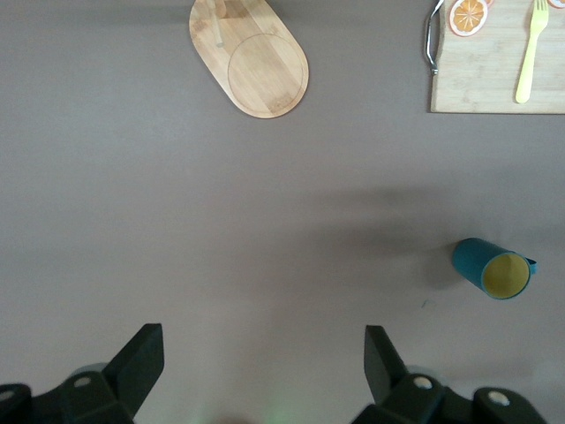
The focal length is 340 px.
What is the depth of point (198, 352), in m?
0.652
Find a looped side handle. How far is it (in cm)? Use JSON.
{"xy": [434, 70], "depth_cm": 55.4}
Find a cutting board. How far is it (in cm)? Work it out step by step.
Location: (245, 46)
Edges: (214, 76), (284, 25)
Apparent span = sqrt((284 - 214)^2 + (76 - 25)^2) = 87 px
Physical span: about 13.5 cm
Depth = focal length * physical span / apparent span = 340 * 13.5 / 87 = 52.8 cm
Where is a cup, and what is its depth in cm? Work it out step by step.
Location: (495, 268)
Edges: (482, 290), (501, 247)
Apparent span = sqrt((501 - 482)^2 + (290 - 247)^2) = 47 px
Physical span: about 7.7 cm
Depth = focal length * physical span / apparent span = 340 * 7.7 / 47 = 55.7 cm
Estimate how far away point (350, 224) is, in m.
0.614
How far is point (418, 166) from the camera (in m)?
0.598
